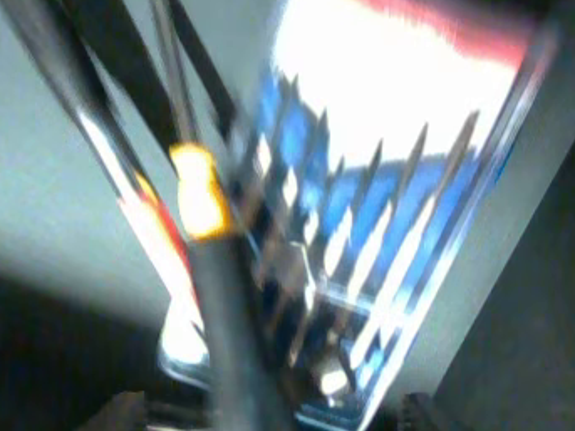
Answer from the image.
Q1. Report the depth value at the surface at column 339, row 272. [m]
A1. 0.174 m

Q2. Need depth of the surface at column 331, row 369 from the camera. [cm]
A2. 18.0 cm

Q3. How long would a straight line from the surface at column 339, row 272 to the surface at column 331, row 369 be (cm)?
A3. 3.4 cm

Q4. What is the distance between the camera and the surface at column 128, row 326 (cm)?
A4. 18.7 cm

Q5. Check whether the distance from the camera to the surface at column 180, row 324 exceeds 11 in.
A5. no

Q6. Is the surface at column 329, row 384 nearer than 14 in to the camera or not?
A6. yes

